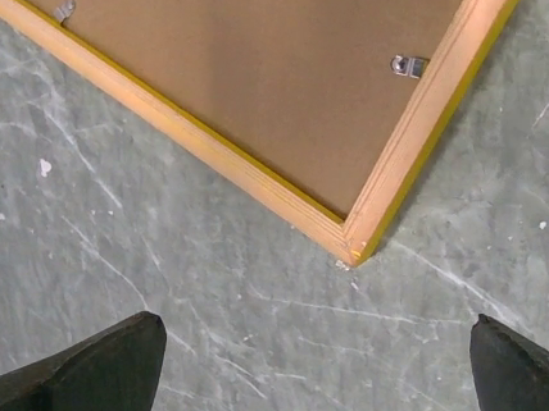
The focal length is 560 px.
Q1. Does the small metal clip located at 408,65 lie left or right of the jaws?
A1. Right.

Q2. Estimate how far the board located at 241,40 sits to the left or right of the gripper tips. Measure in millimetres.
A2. 42 mm to the left.

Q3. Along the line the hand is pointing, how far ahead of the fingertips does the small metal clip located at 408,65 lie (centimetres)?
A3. 13.2 cm.

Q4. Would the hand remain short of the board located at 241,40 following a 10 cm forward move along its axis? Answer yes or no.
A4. Yes.

